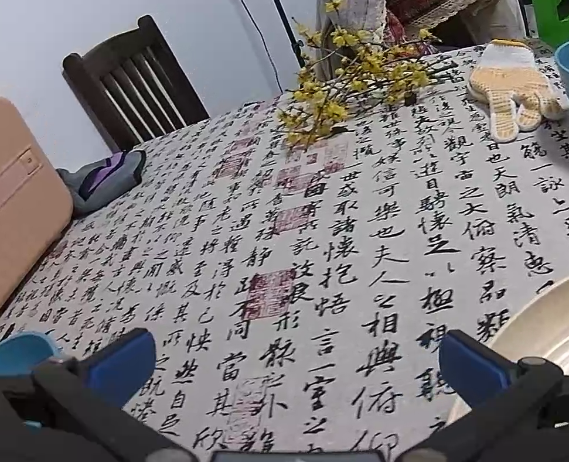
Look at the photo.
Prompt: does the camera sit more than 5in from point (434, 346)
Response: yep

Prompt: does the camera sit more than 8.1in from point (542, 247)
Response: yep

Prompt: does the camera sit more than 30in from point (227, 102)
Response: yep

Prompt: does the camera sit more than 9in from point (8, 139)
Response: yep

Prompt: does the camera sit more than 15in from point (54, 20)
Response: yep

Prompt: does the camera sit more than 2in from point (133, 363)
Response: yep

